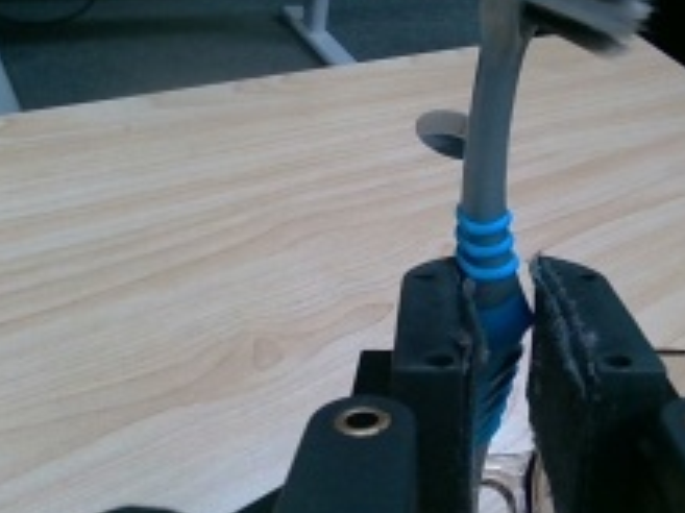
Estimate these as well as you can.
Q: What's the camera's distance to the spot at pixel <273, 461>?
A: 23.1 centimeters
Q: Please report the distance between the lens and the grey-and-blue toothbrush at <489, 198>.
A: 9.6 centimeters
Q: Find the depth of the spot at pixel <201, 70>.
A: 155.6 centimeters
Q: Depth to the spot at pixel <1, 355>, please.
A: 24.8 centimeters
